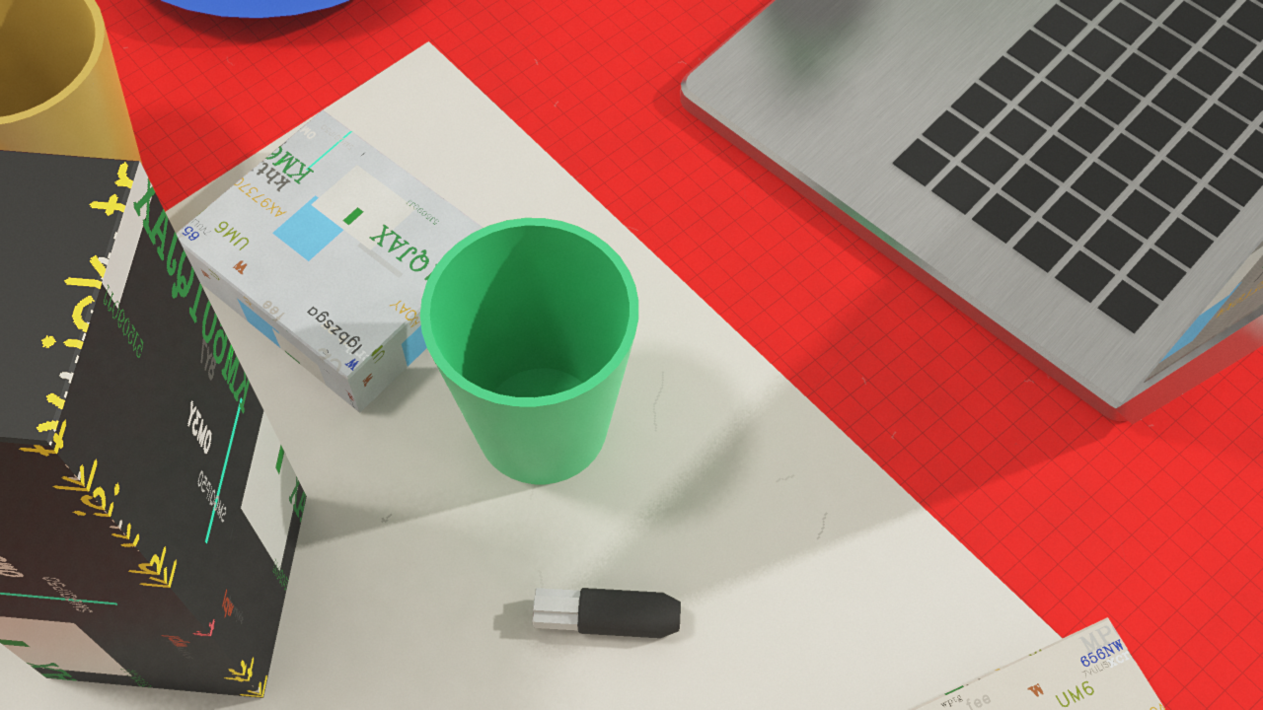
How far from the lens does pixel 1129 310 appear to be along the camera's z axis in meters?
0.516

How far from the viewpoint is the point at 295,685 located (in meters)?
0.460

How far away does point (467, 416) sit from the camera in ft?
1.489

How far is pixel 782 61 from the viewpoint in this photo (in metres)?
0.571

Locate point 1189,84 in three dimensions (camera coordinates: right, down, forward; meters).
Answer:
(0.225, -0.109, 0.568)

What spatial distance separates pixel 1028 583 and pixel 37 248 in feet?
1.089

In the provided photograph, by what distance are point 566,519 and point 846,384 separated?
4.49 inches

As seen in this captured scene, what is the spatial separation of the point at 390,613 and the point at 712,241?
0.187m

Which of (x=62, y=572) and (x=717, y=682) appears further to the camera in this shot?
(x=717, y=682)

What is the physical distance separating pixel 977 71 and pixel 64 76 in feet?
1.170

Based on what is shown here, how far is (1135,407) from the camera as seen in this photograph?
0.491m

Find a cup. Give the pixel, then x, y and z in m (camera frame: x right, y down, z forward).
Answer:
(533, 341), at (-0.035, -0.005, 0.498)

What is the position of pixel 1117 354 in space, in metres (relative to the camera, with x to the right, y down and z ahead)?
(0.175, 0.000, 0.508)

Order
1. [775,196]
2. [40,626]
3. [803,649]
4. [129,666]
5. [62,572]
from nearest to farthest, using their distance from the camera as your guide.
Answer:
[62,572]
[40,626]
[129,666]
[803,649]
[775,196]

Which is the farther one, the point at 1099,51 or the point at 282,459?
the point at 1099,51

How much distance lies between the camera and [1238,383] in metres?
0.517

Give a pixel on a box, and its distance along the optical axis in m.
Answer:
(329,255), 0.506 m

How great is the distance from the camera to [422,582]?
0.477 meters

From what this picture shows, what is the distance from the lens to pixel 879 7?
1.920ft
